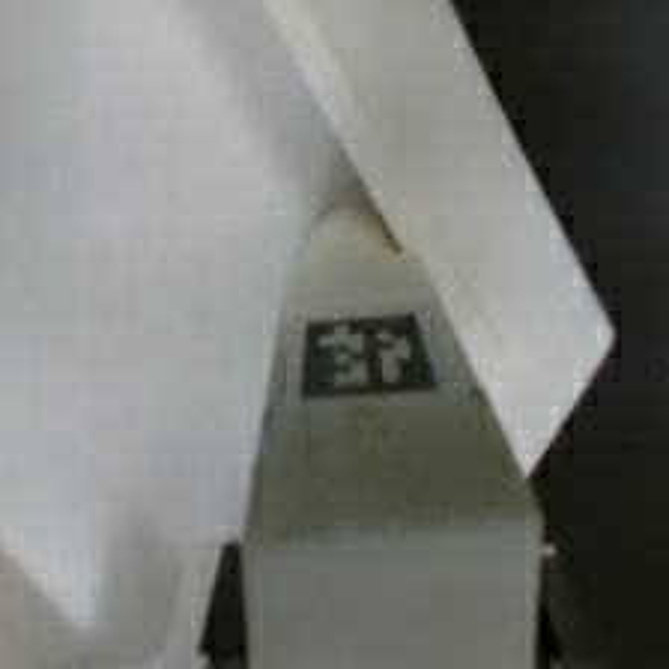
pixel (123,294) camera distance:
135 mm
pixel (213,186) compared to pixel (40,589), nearer:
pixel (213,186)
straight-line distance pixel (395,58) to pixel (539,300):
48 mm
true distance pixel (165,565) to pixel (40,589):
40 mm
pixel (395,58) depth value:
101 mm
lens-to-pixel (539,300) distance:
113 mm
camera depth of pixel (165,565):
154 mm
